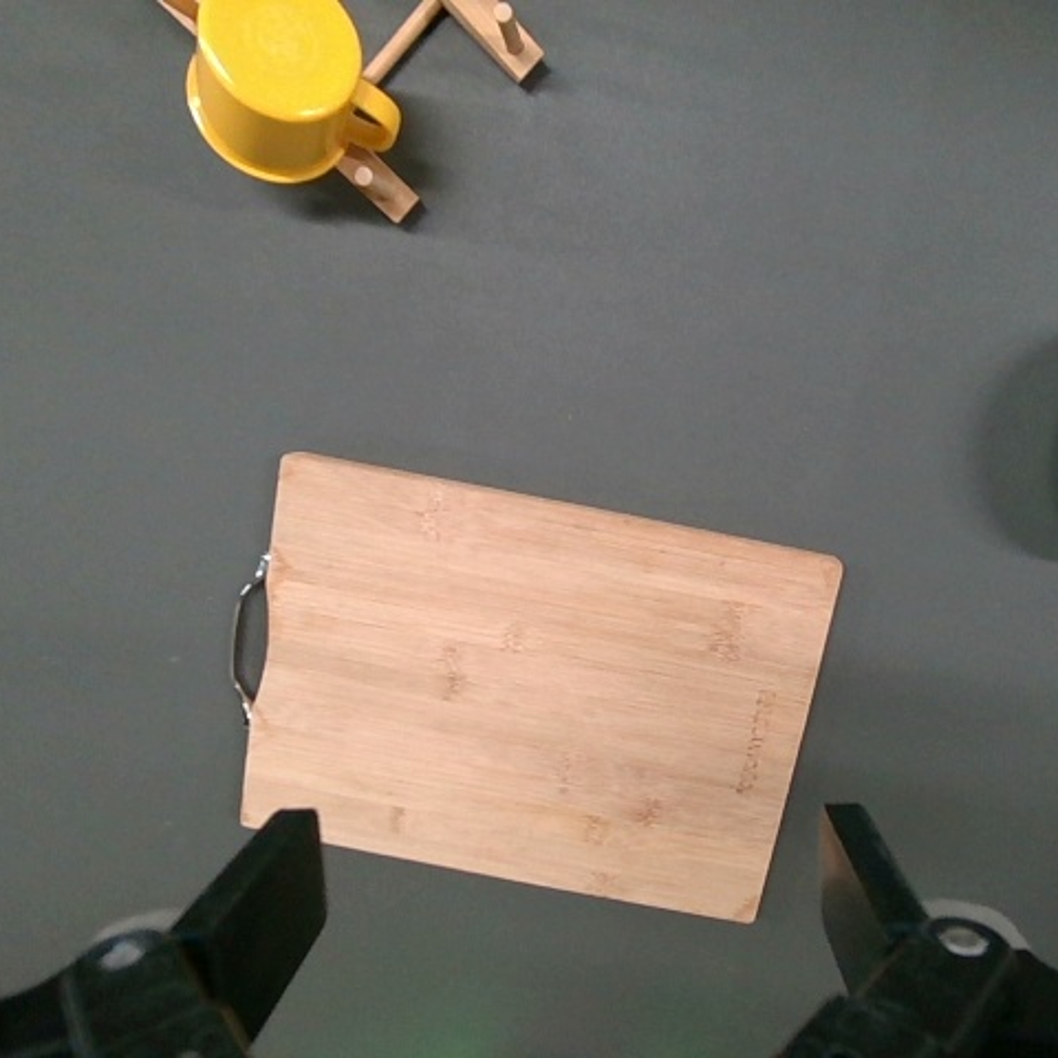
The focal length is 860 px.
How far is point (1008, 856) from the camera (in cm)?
54.2
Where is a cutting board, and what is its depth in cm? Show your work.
Position in the image: (525, 688)
Endpoints: (269, 638), (799, 742)
Size in pixels = √((799 - 269)² + (742 - 638)²) = 540 px
Real size ≈ 32.8 cm
Depth = focal length · real size / size in pixels = 860 · 32.8 / 540 = 52.2 cm
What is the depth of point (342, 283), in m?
0.49
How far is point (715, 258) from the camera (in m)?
0.48
